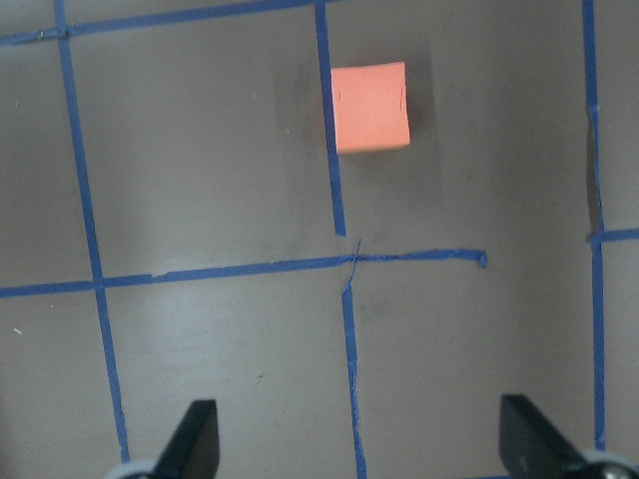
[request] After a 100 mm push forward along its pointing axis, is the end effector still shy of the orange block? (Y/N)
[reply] Y
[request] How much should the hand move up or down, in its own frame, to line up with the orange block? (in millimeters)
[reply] up: 154 mm
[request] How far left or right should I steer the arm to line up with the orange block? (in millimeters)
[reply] right: 25 mm
